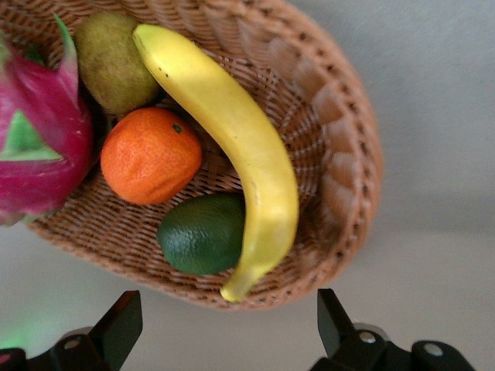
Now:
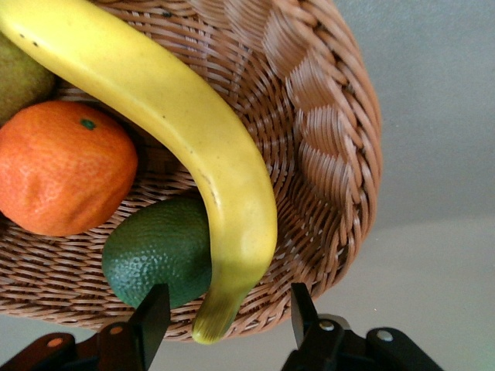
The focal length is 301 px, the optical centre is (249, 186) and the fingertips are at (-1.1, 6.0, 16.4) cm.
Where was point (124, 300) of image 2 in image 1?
[171, 261]
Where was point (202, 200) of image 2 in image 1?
[243, 199]
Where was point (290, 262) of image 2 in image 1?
[297, 260]
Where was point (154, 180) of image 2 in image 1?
[206, 177]
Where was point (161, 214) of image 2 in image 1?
[212, 203]
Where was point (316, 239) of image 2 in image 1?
[322, 246]
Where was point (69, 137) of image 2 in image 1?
[167, 136]
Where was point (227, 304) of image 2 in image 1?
[247, 280]
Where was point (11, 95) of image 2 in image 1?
[133, 100]
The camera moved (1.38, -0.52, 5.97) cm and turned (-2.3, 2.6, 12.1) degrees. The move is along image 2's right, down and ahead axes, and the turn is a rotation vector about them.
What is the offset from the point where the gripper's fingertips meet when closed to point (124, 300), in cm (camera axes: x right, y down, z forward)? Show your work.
In image 1: (171, 261)
Lens distortion: small
Corrected for the turn = (171, 261) rotated by (2.3, -2.6, -12.1) degrees = (174, 265)
Shift in x = 174 - 124 = 50 px
Pixels from centre = 174 - 249 = -75 px
Depth = (focal length × move right - pixels from centre × move ahead) / shift = (301 × 1.38 - (-75) × 5.97) / 50 = (415.38 - (-447.75)) / 50 = 863.13 / 50 = 17.3 cm
Right of the camera = (x - centre x) × depth / focal length = (124 - 249) × 17.3 / 301 = -7.2 cm
Down from the camera = (y - centre y) × depth / focal length = (300 - 186) × 17.3 / 301 = 6.6 cm
From the fingertips = (right, down, depth) - fingertips = (-7.2, 6.6, 17.3) - (-1.1, 6.0, 16.4) = (-6.1, 0.6, 0.9) cm
Between the fingers? no
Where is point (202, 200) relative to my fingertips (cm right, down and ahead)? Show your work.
In image 1: (243, 199)
Lens distortion: small
Corrected for the turn = (243, 199) rotated by (2.3, -2.6, -12.1) degrees = (231, 189)
Shift in x = 231 - 202 = 29 px
Pixels from centre = 231 - 249 = -18 px
Depth = (focal length × move right - pixels from centre × move ahead) / shift = (301 × 1.38 - (-18) × 5.97) / 29 = (415.38 - (-107.46)) / 29 = 522.84 / 29 = 18.0 cm
Right of the camera = (x - centre x) × depth / focal length = (202 - 249) × 18.0 / 301 = -2.8 cm
Down from the camera = (y - centre y) × depth / focal length = (200 - 186) × 18.0 / 301 = 0.8 cm
From the fingertips = (right, down, depth) - fingertips = (-2.8, 0.8, 18.0) - (-1.1, 6.0, 16.4) = (-1.7, -5.2, 1.6) cm
Between the fingers? no
